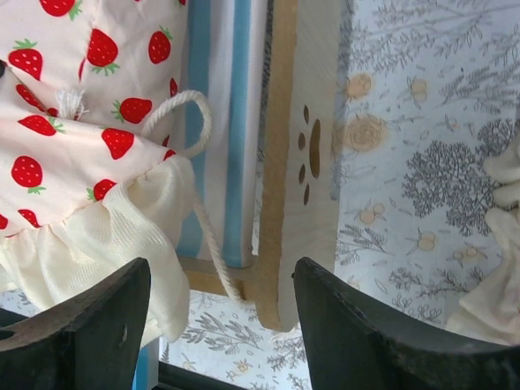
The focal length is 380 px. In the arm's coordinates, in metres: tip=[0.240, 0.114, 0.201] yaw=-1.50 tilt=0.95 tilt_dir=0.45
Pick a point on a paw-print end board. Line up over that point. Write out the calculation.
Paw-print end board: at (288, 176)
Spot straight below the gripper: (265, 251)
Error right in the picture ~ 0.011 m
Error up in the picture ~ 0.036 m
Picture right, in the arm's axes = (cos(yaw), sin(yaw)) = (cos(-1.50), sin(-1.50)) = (0.071, -0.997)
Picture up, in the arm's axes = (-sin(yaw), cos(yaw)) = (0.997, 0.071)
Move = error right * picture right + error up * picture up = 0.011 * (0.071, -0.997) + 0.036 * (0.997, 0.071) = (0.037, -0.008) m
Goal = tip + move = (0.240, 0.114) + (0.037, -0.008) = (0.277, 0.106) m
Distance to move = sqrt(0.037**2 + (-0.008)**2) = 0.038 m
Lined up before moving (within 0.02 m)? 0.038 >= 0.02, so no
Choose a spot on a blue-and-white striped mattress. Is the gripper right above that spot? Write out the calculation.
Blue-and-white striped mattress: at (220, 132)
Spot straight below the gripper: (265, 251)
Error right in the picture ~ -0.046 m
Error up in the picture ~ 0.069 m
Picture right, in the arm's axes = (cos(yaw), sin(yaw)) = (cos(-1.50), sin(-1.50)) = (0.071, -0.997)
Picture up, in the arm's axes = (-sin(yaw), cos(yaw)) = (0.997, 0.071)
Move = error right * picture right + error up * picture up = -0.046 * (0.071, -0.997) + 0.069 * (0.997, 0.071) = (0.066, 0.051) m
Goal = tip + move = (0.240, 0.114) + (0.066, 0.051) = (0.306, 0.165) m
Distance to move = sqrt(0.066**2 + 0.051**2) = 0.083 m
Lined up (within 0.02 m)? 0.083 >= 0.02, so no
